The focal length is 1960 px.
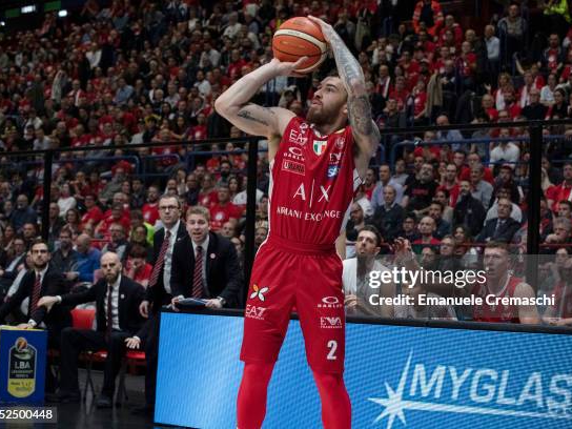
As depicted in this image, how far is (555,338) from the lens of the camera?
12185mm

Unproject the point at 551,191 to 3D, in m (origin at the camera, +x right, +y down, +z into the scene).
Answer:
(2.28, -0.19, 16.81)

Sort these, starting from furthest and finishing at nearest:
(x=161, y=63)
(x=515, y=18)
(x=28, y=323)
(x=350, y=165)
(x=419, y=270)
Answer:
(x=161, y=63) → (x=515, y=18) → (x=28, y=323) → (x=419, y=270) → (x=350, y=165)

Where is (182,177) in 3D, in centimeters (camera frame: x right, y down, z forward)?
(-121, -43, 2279)

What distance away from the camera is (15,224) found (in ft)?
77.9

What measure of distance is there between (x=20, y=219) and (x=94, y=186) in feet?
3.36

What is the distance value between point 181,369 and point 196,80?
21665mm

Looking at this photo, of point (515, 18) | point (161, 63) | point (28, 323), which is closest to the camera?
point (28, 323)

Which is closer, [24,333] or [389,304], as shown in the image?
[389,304]

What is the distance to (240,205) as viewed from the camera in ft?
69.1

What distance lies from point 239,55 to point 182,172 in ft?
42.3

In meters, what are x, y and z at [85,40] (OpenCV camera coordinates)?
(-4.84, -4.21, 47.31)

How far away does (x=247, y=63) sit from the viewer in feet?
115

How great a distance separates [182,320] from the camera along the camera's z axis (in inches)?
607

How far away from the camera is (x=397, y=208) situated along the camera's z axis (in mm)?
18462

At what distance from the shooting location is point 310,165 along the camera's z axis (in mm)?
9874

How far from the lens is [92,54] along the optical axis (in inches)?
1756

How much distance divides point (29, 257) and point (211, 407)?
6.37 m

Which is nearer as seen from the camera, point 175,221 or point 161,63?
point 175,221

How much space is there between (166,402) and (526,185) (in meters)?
3.83

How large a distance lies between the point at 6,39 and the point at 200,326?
41800 millimetres

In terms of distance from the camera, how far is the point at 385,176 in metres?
19.7

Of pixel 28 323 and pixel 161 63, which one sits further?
pixel 161 63
